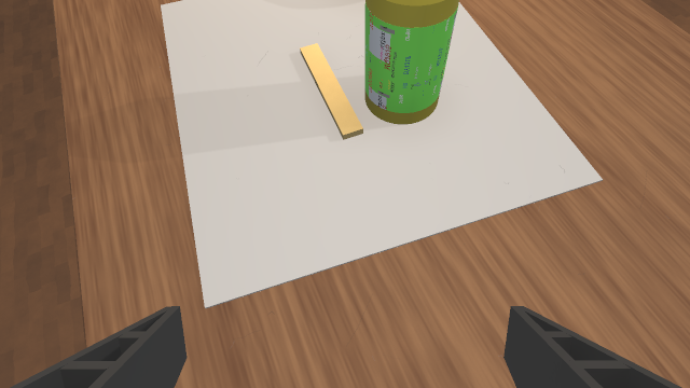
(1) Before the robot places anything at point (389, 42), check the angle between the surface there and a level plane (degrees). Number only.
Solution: 90
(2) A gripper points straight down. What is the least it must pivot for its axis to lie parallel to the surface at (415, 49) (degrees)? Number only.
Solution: 0
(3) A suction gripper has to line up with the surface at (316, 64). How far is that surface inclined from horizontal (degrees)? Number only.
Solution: 1
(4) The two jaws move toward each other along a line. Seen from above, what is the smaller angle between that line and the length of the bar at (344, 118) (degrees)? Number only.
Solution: 69
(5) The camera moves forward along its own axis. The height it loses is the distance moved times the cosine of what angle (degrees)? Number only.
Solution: 32
